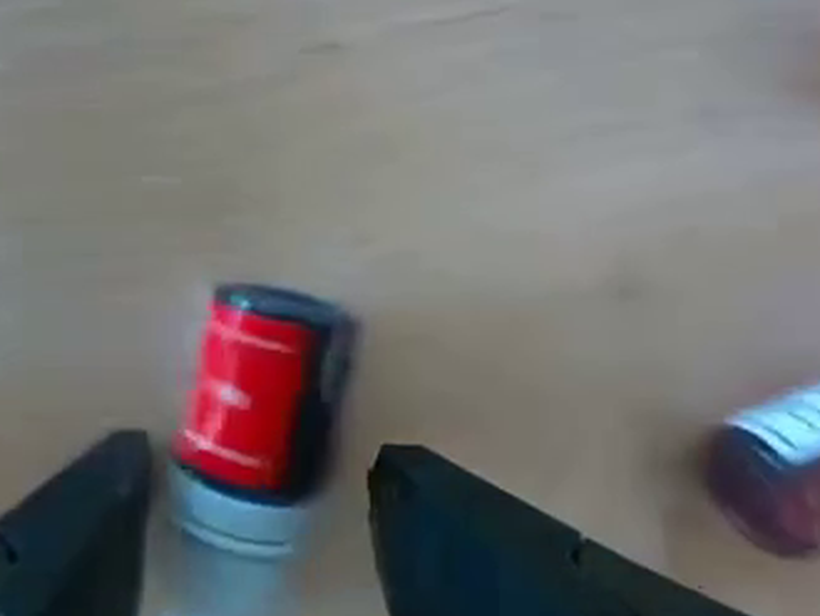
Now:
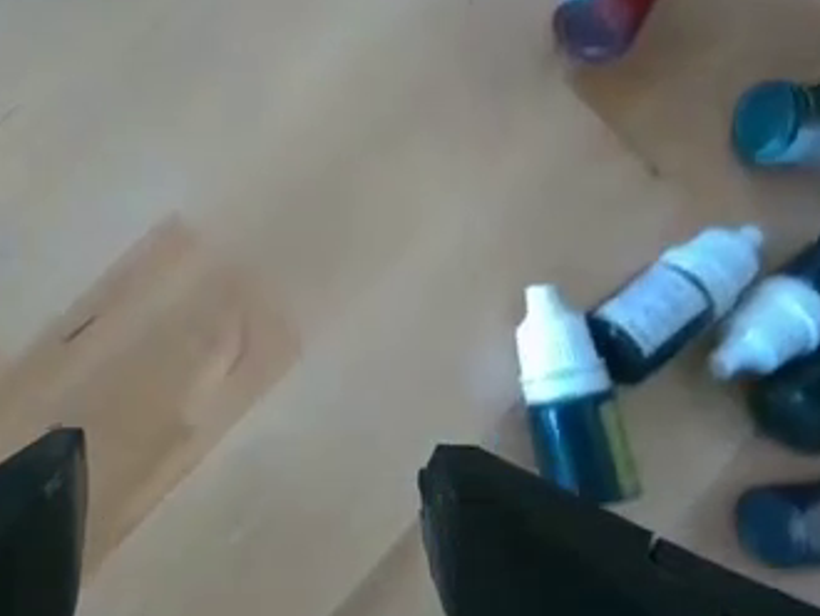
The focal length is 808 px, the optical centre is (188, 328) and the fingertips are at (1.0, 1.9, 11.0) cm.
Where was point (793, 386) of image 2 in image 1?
out of view
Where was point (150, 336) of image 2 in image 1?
out of view
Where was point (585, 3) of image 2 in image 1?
[775, 479]
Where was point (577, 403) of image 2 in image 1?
out of view
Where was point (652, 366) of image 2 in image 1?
out of view
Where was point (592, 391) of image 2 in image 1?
out of view
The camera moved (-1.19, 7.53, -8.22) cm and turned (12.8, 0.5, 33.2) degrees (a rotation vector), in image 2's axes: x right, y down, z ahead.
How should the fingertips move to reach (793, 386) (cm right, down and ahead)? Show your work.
In image 1: out of view, so can't triangulate
Estimated depth ≈ 17.6 cm
Right of the camera ≈ 13.4 cm
Down from the camera ≈ 1.3 cm
From the fingertips = (right, down, depth) - fingertips = (13.4, 1.3, 17.6) - (1.0, 1.9, 11.0) = (12.4, -0.6, 6.6) cm
Between the fingers? no
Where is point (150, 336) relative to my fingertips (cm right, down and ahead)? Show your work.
In image 1: out of view, so can't triangulate
Estimated depth ≈ 17.6 cm
Right of the camera = (x - centre x) × depth / focal length = (150 - 188) × 17.6 / 808 = -0.8 cm
Down from the camera = (y - centre y) × depth / focal length = (336 - 328) × 17.6 / 808 = 0.2 cm
From the fingertips = (right, down, depth) - fingertips = (-0.8, 0.2, 17.6) - (1.0, 1.9, 11.0) = (-1.8, -1.7, 6.6) cm
Between the fingers? no
